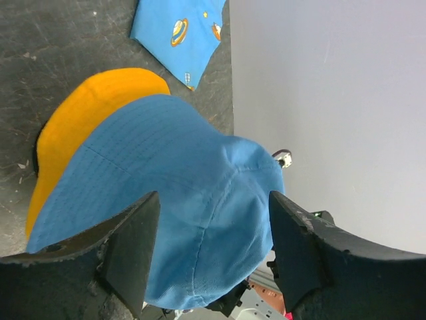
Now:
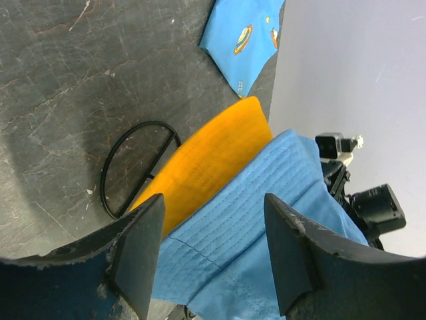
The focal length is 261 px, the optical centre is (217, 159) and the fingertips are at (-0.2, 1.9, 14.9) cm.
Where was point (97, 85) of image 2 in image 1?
[16, 66]
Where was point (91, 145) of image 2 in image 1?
[18, 121]
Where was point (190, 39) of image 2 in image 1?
[118, 31]
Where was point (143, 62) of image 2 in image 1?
[67, 48]
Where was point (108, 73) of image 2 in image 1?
[28, 55]
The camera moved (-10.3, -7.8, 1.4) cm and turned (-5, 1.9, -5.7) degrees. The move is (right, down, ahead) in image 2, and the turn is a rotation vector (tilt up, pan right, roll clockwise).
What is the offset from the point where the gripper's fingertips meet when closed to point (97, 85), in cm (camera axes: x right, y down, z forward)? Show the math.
Match in image 1: (16, 66)
Lens distortion: small
Corrected for the turn = (16, 66) rotated by (5, -1.9, 5.7) degrees = (6, 15)
Disparity in x = 6 - 97 = -91 px
Pixels from centre = 6 - 217 = -211 px
Depth = (focal length · move right - pixels from centre · move ahead) / disparity = (261 · (-10.3) - (-211) · 1.4) / (-91) = (-2688.3 - (-295.4)) / (-91) = -2392.9 / (-91) = 26.3 cm
Right of the camera ≈ -12.3 cm
Down from the camera ≈ -7.5 cm
Offset = (right, down, depth) - fingertips = (-12.3, -7.5, 26.3) - (-0.2, 1.9, 14.9) = (-12.1, -9.4, 11.4) cm
Between the fingers? no
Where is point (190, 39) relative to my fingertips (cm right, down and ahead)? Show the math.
Match in image 1: (118, 31)
Lens distortion: small
Corrected for the turn = (118, 31) rotated by (5, -1.9, 5.7) degrees = (118, -11)
Disparity in x = 118 - 190 = -72 px
Pixels from centre = 118 - 217 = -99 px
Depth = (focal length · move right - pixels from centre · move ahead) / disparity = (261 · (-10.3) - (-99) · 1.4) / (-72) = (-2688.3 - (-138.6)) / (-72) = -2549.7 / (-72) = 35.4 cm
Right of the camera = (x - centre x) · depth / focal length = (190 - 217) · 35.4 / 261 = -3.7 cm
Down from the camera = (y - centre y) · depth / focal length = (39 - 159) · 35.4 / 261 = -16.3 cm
Offset = (right, down, depth) - fingertips = (-3.7, -16.3, 35.4) - (-0.2, 1.9, 14.9) = (-3.5, -18.2, 20.5) cm
Between the fingers? no
